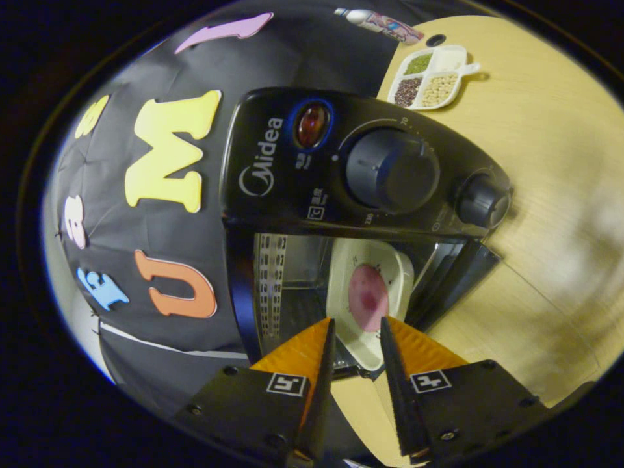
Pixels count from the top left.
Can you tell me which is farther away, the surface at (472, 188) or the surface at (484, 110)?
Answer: The surface at (484, 110).
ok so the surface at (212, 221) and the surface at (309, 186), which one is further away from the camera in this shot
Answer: The surface at (212, 221).
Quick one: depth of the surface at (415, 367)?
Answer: Around 6.7 cm.
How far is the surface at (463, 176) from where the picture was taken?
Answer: Around 8.9 cm.
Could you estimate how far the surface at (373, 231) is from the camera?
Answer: Around 9.8 cm.
